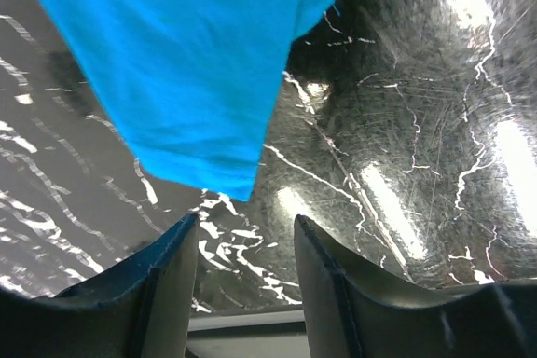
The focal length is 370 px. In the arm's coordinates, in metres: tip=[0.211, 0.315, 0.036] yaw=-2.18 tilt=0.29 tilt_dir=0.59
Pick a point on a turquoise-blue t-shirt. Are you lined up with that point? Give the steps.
Turquoise-blue t-shirt: at (178, 35)
Spot straight below the gripper: (261, 179)
Gap right in the picture ≈ -0.026 m
Gap up in the picture ≈ 0.070 m
Picture right, in the arm's axes = (cos(yaw), sin(yaw)) = (cos(-2.18), sin(-2.18)) = (-0.572, -0.820)
Picture up, in the arm's axes = (-sin(yaw), cos(yaw)) = (0.820, -0.572)
Move = gap right · picture right + gap up · picture up = -0.026 · (-0.572, -0.820) + 0.070 · (0.820, -0.572) = (0.072, -0.019) m
Target = tip + move = (0.211, 0.315) + (0.072, -0.019) = (0.283, 0.296) m
Length of the move = √(0.072² + (-0.019)²) = 0.074 m
Lined up (within 0.02 m)? 0.074 ≥ 0.02, so no
